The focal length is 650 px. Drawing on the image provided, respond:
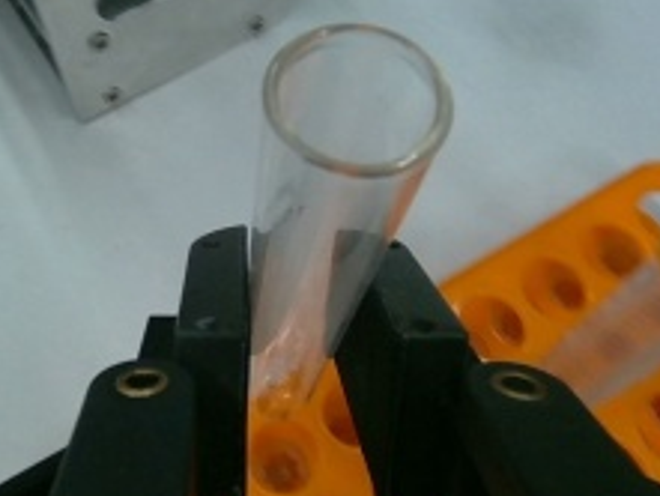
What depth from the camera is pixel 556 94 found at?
286 mm

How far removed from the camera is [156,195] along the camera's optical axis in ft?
0.805

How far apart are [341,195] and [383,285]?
0.027 m

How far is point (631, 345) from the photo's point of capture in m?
0.136

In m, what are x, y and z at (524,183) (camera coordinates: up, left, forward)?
(0.025, -0.074, 0.266)

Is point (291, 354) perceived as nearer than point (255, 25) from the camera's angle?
Yes

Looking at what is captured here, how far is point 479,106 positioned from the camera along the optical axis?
28.0 centimetres

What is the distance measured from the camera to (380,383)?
0.270 ft

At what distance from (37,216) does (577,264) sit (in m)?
0.186

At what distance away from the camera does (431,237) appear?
251 millimetres

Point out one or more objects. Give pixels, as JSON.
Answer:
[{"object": "orange rack", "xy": [622, 419]}]

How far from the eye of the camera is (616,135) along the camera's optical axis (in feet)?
0.918

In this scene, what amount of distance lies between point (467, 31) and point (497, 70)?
0.078 ft

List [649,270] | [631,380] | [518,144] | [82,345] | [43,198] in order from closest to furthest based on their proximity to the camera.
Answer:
[649,270]
[631,380]
[82,345]
[43,198]
[518,144]

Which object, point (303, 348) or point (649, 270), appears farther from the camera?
point (649, 270)

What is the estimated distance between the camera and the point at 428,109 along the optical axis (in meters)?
0.065

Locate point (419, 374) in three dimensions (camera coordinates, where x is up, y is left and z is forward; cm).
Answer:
(-1.4, -1.0, 7.6)

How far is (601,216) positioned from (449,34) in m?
0.126
